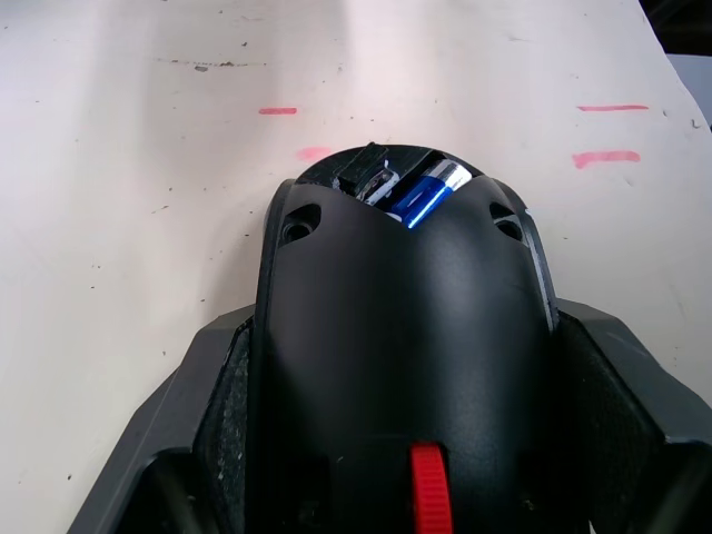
3D dist pixel 584,336 to the battery at 427,190: 0.04 m.
distance from camera to pixel 406,434: 0.07 m.
farther item, the battery at 427,190 vs pixel 181,180: Pixel 181,180.
real distance pixel 399,259 to pixel 406,434: 0.03 m.
viewer distance to pixel 584,336: 0.07 m.
depth reading for pixel 257,357: 0.08 m.
d_depth(pixel 658,266, pixel 546,287): 0.02 m.
